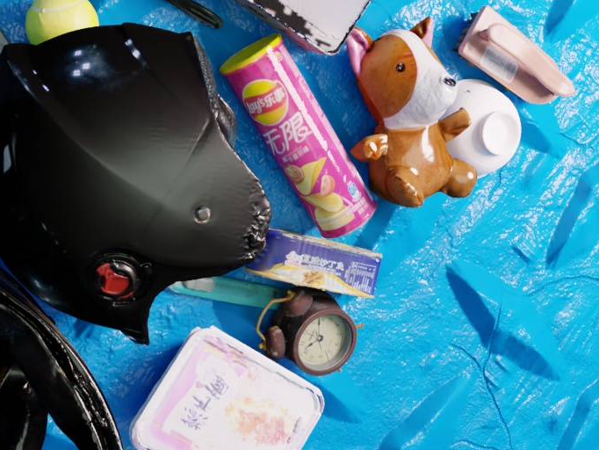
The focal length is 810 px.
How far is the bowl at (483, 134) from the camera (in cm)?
91.5
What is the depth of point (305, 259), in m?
0.821
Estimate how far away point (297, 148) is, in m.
0.793
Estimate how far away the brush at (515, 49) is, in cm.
92.0
